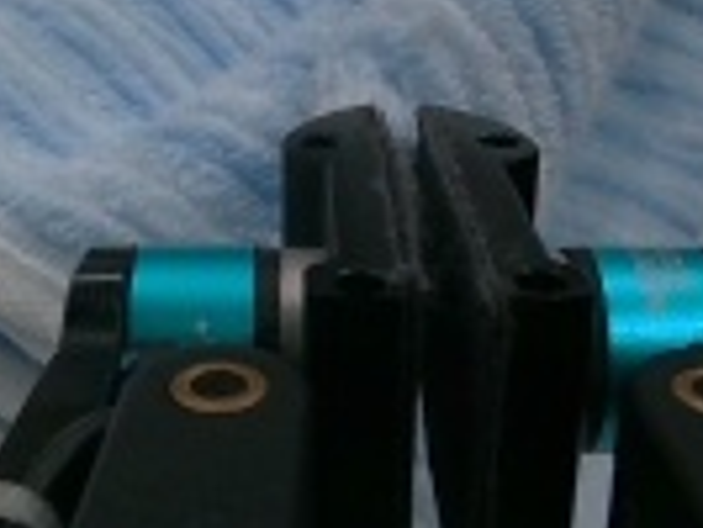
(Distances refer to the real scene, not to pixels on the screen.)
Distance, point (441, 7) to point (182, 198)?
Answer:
About 4.8cm, straight-line.
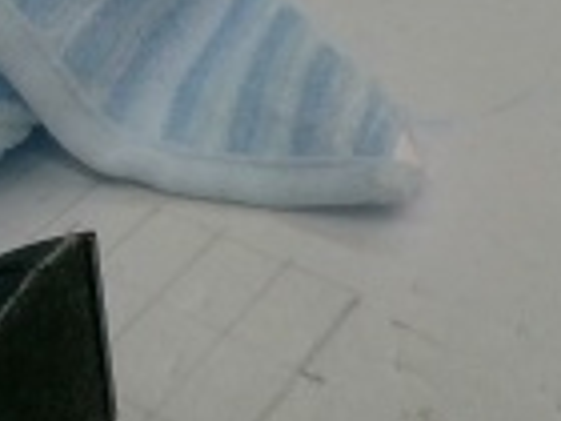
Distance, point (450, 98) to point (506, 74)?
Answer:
About 2.1cm, straight-line.
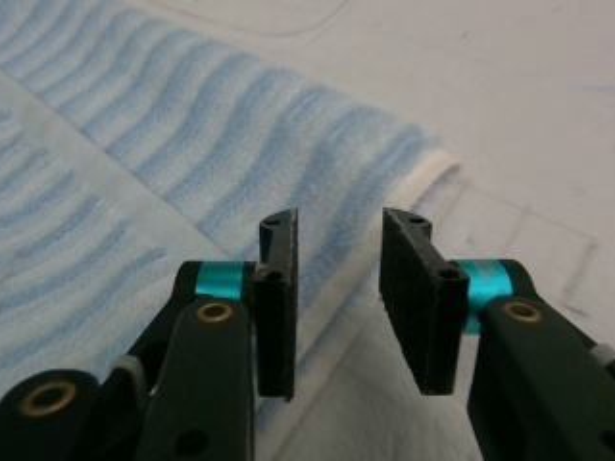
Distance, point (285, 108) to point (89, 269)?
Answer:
About 8.9cm, straight-line.
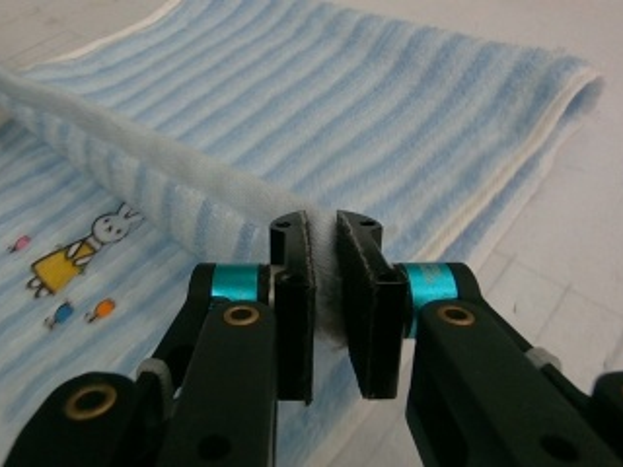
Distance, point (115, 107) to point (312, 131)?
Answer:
About 11.9cm, straight-line.
